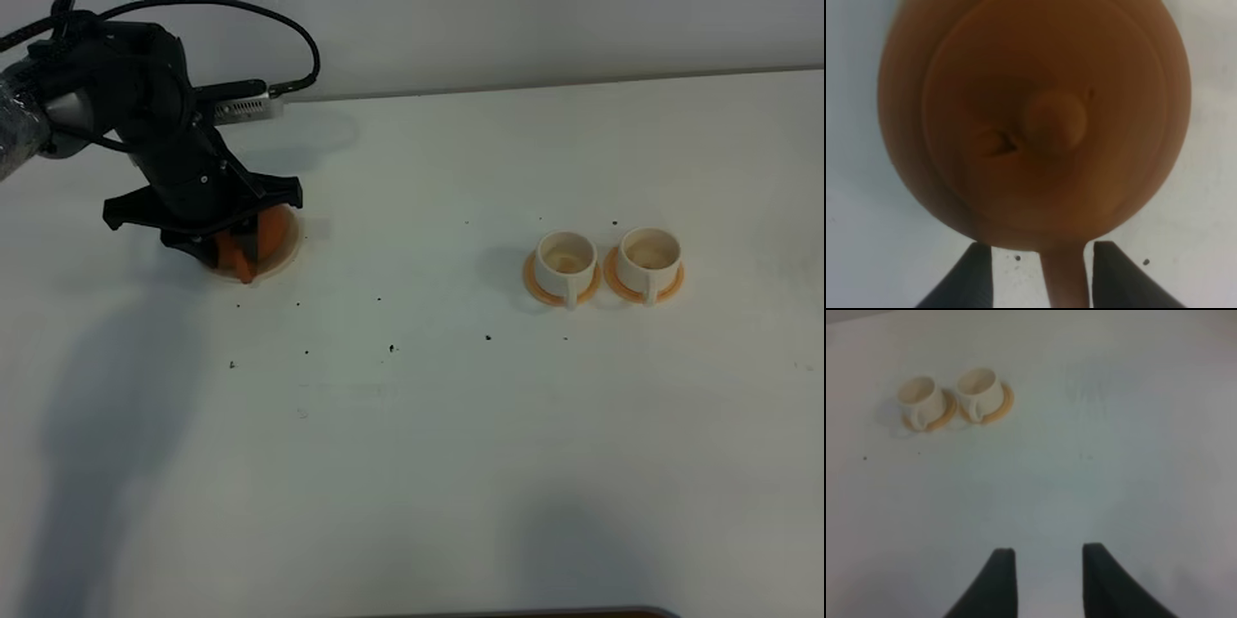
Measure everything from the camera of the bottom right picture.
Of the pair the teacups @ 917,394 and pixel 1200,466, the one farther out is the teacups @ 917,394.
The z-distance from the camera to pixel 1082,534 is 38.0 cm.
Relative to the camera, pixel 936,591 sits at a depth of 36.5 cm.
